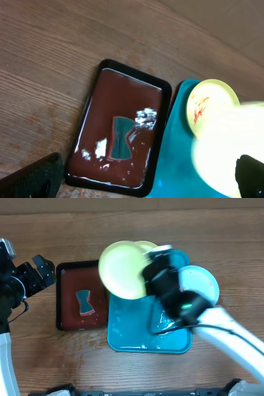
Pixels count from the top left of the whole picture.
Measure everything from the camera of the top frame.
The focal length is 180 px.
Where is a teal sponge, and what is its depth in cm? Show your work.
Position in the image: (120, 144)
Edges: (120, 158), (124, 117)
Apparent span = √((124 - 120)² + (158 - 117)²) = 41 px
True span ≈ 9.5 cm
Depth = focal length × true span / apparent span = 180 × 9.5 / 41 = 41.7 cm
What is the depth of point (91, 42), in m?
0.438
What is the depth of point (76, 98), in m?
0.398
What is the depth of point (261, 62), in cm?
66.3
